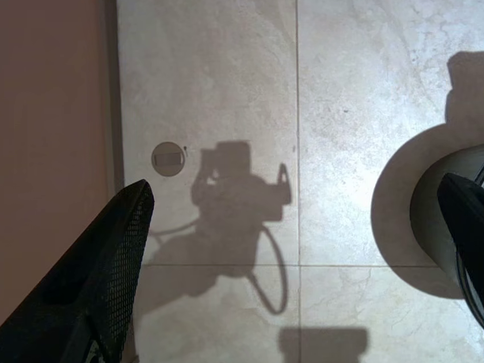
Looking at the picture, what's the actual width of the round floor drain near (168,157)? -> 58 mm
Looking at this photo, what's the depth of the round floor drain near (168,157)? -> 639 mm
